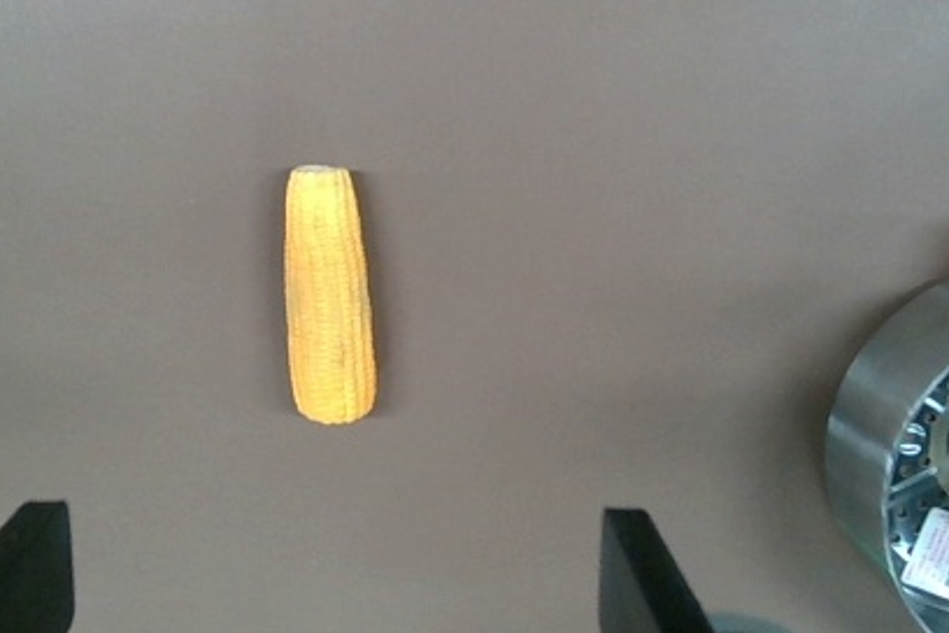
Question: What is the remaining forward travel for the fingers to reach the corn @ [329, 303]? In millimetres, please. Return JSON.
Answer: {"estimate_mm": 354}

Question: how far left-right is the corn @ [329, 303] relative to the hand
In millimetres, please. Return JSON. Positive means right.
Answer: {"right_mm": -29}

